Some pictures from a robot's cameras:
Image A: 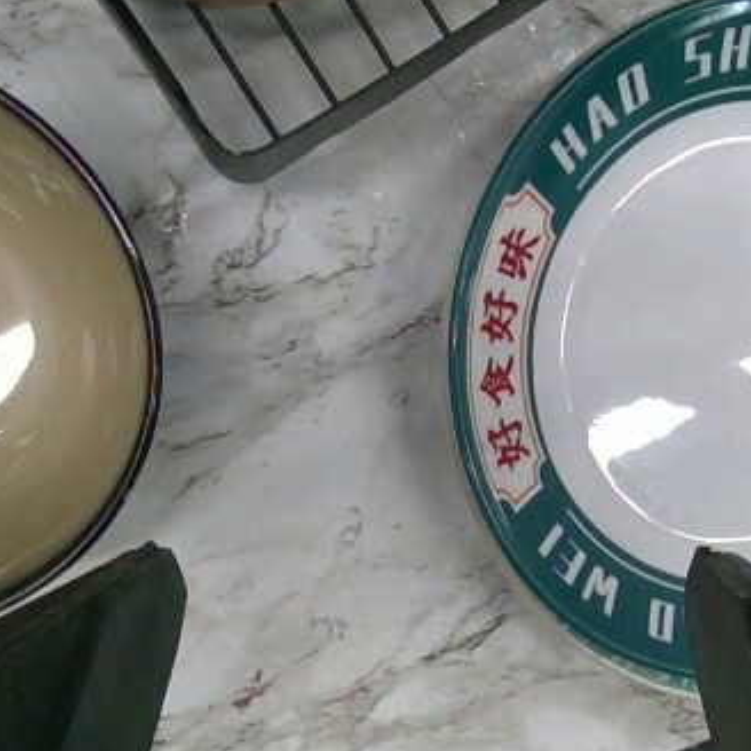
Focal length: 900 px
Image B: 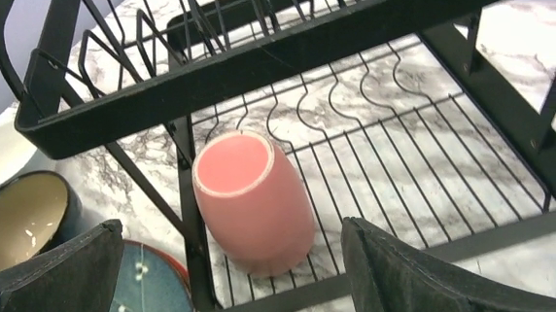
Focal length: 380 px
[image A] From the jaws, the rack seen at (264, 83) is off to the left as seen in the photo.
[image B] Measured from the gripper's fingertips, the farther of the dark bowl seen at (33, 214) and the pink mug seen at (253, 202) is the dark bowl.
